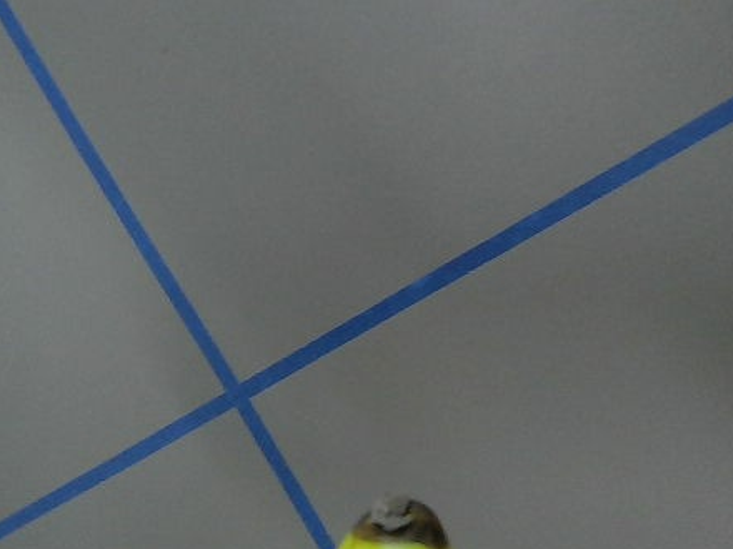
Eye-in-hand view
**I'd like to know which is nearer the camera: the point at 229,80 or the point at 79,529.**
point at 229,80

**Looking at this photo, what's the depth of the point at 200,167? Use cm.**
42.3

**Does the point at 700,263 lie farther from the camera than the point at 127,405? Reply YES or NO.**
NO.

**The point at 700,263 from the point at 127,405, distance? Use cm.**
32.2

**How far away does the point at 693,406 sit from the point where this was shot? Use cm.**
38.3

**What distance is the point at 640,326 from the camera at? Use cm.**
38.3

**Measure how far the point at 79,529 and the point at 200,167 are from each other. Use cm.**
24.1

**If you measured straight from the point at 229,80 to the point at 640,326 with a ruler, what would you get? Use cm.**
24.7

